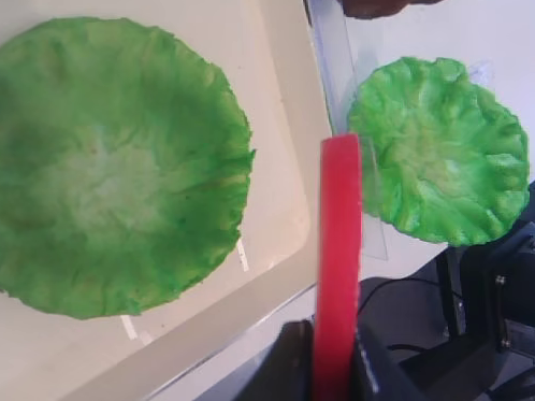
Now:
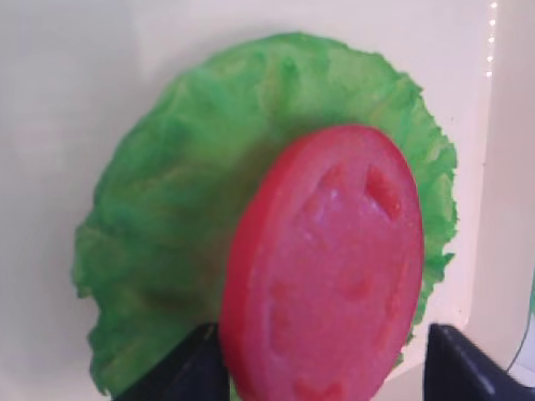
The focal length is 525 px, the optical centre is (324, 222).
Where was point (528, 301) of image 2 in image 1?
hidden
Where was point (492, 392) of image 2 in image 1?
on the gripper
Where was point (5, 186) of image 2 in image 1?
out of view
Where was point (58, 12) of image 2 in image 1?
out of view
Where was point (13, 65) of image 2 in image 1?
out of view
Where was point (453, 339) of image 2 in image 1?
on the gripper
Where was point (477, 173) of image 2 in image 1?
[277, 108]
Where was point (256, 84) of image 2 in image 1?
[35, 61]
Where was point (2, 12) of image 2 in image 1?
out of view
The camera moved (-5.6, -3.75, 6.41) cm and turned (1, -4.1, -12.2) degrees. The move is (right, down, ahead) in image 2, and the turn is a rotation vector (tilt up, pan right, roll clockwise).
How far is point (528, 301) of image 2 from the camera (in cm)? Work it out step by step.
Same point in image 1: hidden, so can't triangulate
Depth ≈ 23.1 cm
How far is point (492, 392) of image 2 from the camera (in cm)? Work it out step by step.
Same point in image 1: it moves with the camera, so can't triangulate
Depth ≈ 8.6 cm
